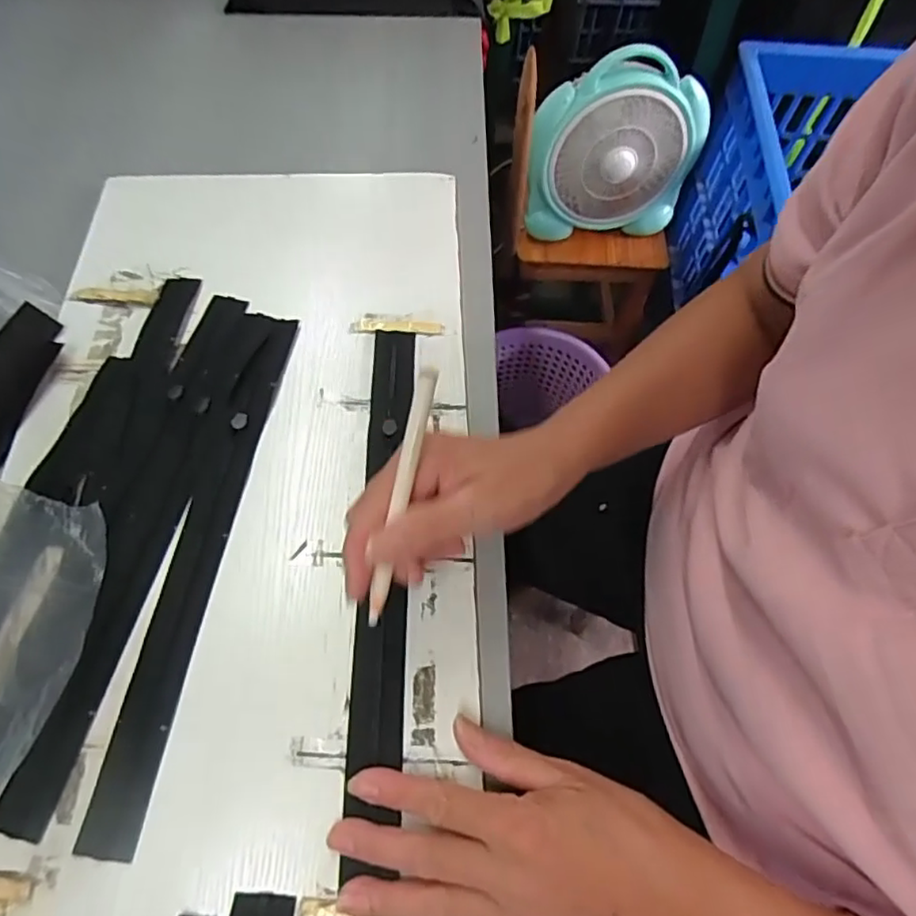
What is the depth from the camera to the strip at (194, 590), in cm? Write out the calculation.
Opposite edges: (275, 321), (102, 858)
Real size across the line of sight ~ 36.2 cm
Size in the image = sqrt((275 - 102)**2 + (858 - 321)**2) = 564 px
Focal length ~ 630 px
Depth = focal length * real size / size in the image = 630 * 36.2 / 564 = 40.4 cm
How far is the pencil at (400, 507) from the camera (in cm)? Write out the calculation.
Opposite edges: (428, 367), (373, 627)
Real size across the line of sight ~ 13.1 cm
Size in the image = sqrt((428 - 373)**2 + (627 - 367)**2) = 266 px
Depth = focal length * real size / size in the image = 630 * 13.1 / 266 = 31.0 cm
